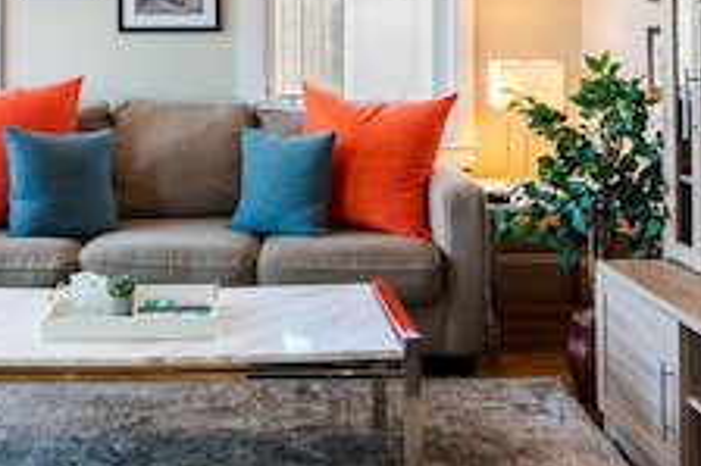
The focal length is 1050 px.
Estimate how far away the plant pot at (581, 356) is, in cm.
330.7
